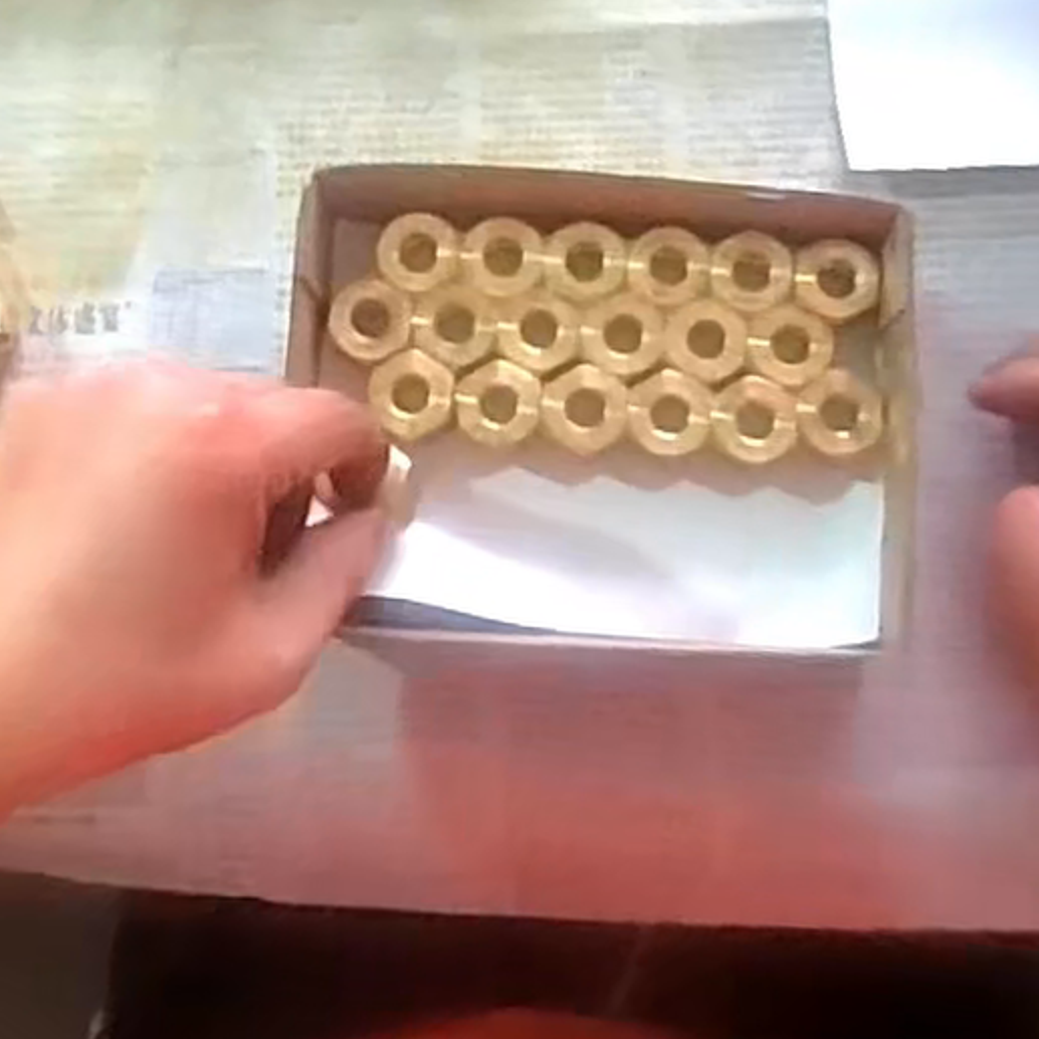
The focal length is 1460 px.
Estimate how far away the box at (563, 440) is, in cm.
38.0
